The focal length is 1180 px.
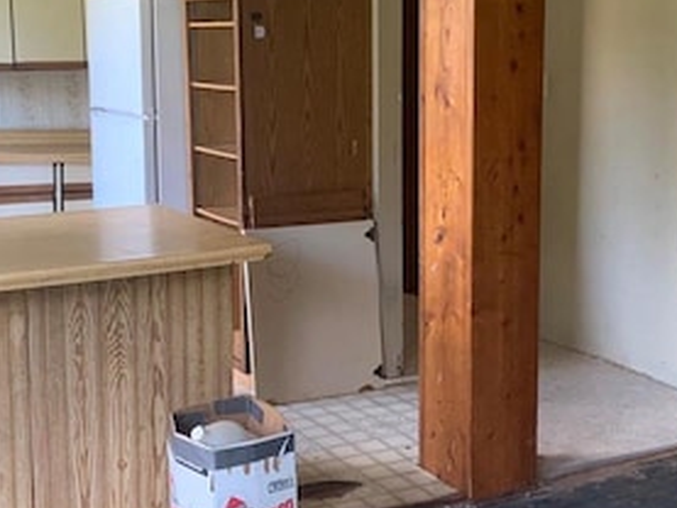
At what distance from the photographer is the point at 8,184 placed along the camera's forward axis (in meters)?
5.89

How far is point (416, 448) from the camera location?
4.10 m

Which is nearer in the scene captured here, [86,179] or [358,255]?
[358,255]

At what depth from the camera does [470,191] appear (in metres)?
3.53

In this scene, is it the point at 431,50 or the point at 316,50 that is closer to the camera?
the point at 431,50

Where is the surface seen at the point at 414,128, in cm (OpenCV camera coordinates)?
(39, -64, 603)

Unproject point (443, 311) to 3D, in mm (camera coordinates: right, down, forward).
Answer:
(332, 181, 3717)

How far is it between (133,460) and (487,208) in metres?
1.27

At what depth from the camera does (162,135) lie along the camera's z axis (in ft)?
15.7

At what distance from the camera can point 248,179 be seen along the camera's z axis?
4459 mm

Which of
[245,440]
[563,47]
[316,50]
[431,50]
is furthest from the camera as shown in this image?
[563,47]

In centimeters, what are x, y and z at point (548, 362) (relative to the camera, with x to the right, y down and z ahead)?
(94, 49, 528)

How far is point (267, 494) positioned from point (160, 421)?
451 mm

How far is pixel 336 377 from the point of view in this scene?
4747 millimetres

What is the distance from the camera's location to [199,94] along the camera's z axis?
4917 mm

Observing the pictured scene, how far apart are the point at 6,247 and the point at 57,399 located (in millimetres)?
427

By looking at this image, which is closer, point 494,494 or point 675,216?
point 494,494

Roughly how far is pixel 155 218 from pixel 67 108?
3070 mm

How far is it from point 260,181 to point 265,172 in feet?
0.14

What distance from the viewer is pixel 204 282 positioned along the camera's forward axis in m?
3.29

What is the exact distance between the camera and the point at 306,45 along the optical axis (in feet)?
14.7

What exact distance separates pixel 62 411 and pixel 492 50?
1.60 m

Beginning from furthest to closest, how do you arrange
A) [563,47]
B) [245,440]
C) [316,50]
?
[563,47] → [316,50] → [245,440]
